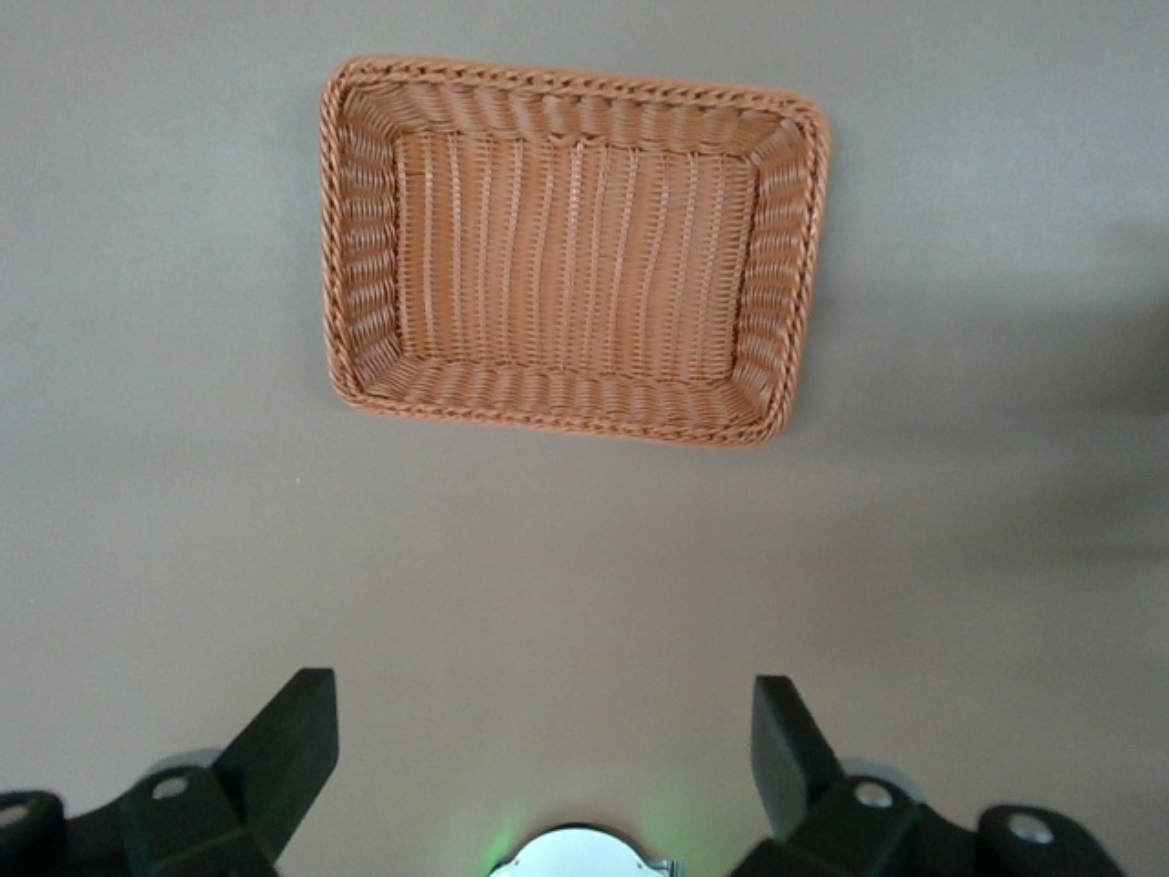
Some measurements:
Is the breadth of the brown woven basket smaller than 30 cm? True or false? True
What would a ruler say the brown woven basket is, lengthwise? Approx. 34.5 cm
